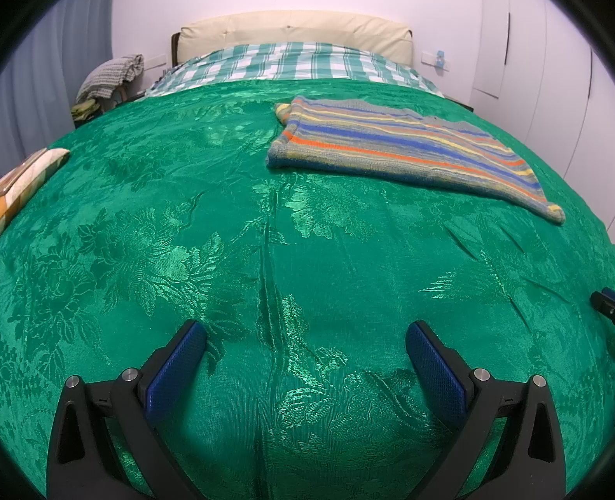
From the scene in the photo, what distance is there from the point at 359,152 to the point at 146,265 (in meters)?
0.180

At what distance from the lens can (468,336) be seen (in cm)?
9.6

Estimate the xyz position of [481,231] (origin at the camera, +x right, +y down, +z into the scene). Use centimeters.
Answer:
(13.4, -1.5, 14.8)

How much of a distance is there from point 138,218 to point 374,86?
81.7 centimetres

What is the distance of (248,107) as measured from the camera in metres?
0.336

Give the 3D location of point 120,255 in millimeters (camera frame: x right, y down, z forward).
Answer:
(-122, 3, 122)

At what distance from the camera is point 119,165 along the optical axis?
0.690ft

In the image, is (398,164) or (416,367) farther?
(398,164)

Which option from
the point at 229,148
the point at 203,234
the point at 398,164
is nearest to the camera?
the point at 203,234

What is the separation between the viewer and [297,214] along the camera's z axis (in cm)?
15.2

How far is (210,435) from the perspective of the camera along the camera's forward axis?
0.219 ft

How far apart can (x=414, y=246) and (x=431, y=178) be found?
8.0 cm

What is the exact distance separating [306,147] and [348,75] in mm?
1024

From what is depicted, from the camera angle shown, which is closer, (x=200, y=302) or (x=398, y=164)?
(x=200, y=302)

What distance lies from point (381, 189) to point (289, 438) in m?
0.168

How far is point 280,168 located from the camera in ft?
0.620

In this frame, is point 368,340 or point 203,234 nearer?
point 368,340

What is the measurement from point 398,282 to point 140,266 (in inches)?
5.82

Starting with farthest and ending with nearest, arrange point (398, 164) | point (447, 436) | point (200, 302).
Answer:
point (398, 164) > point (200, 302) > point (447, 436)

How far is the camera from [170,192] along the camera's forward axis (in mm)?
170

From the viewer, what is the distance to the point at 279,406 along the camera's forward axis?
7.8 cm

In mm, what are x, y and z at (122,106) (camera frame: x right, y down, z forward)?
(-894, -707, 741)

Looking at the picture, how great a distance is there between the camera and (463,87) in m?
1.319
